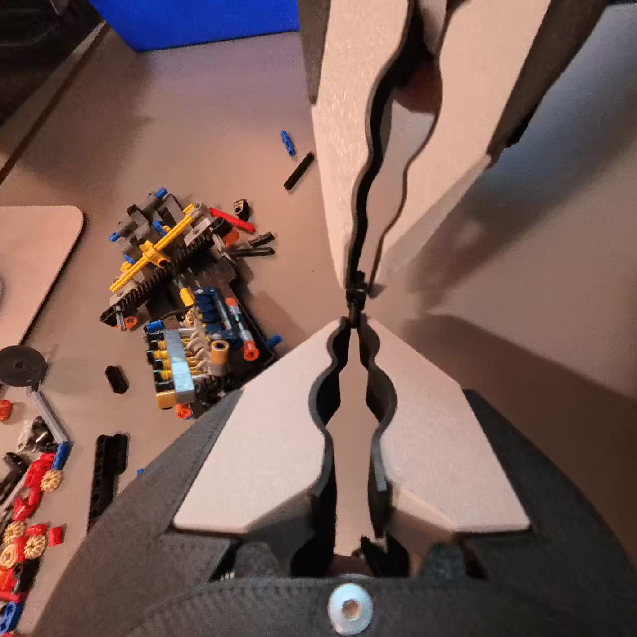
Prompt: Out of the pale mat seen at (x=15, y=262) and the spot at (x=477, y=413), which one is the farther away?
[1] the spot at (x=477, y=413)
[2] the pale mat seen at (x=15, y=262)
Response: [2]

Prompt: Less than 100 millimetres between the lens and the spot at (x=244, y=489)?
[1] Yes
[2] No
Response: [1]

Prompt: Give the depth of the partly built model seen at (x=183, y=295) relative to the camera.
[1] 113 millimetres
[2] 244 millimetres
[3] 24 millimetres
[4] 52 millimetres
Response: [2]

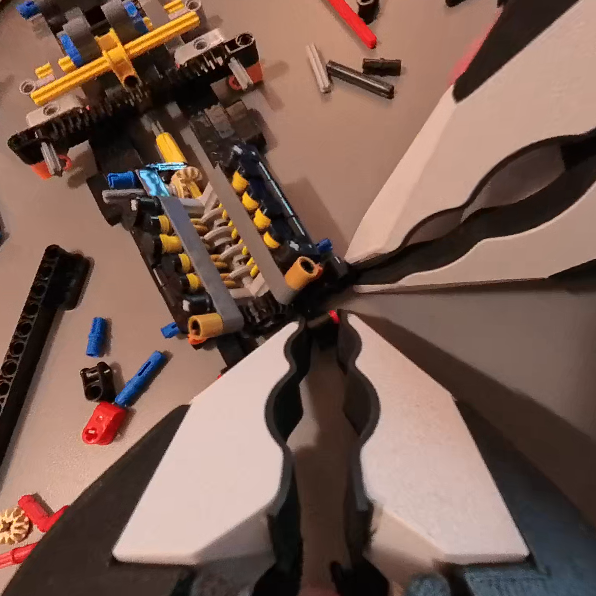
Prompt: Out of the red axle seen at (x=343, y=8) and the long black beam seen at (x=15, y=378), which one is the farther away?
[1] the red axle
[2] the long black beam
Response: [1]

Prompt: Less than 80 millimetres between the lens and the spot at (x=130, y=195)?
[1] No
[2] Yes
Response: [1]

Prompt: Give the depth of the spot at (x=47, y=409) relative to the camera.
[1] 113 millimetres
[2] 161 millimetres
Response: [2]

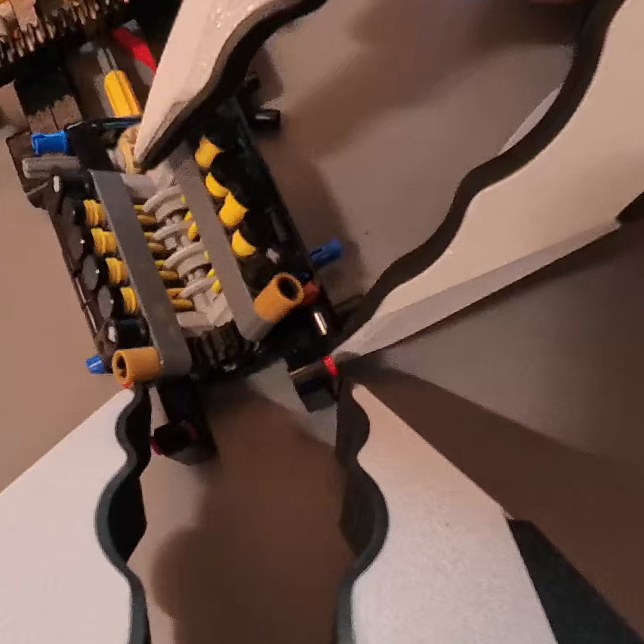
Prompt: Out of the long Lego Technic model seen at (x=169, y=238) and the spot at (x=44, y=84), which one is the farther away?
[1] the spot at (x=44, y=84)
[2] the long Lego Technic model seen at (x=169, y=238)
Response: [1]

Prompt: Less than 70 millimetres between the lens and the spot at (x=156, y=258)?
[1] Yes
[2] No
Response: [2]

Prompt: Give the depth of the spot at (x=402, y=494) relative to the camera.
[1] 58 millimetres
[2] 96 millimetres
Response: [2]

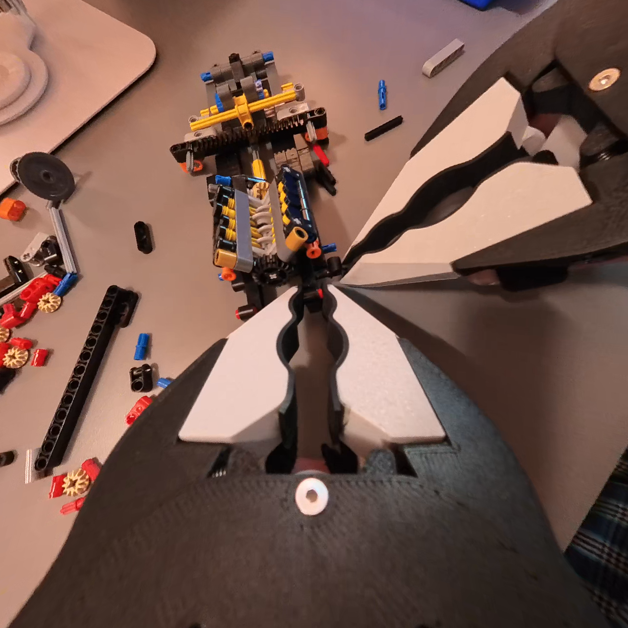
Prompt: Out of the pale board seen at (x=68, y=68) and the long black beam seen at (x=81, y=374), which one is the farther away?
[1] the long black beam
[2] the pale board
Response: [2]

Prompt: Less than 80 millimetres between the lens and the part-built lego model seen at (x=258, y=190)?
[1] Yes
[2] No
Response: [2]

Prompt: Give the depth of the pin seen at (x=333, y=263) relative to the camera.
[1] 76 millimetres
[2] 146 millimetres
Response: [2]

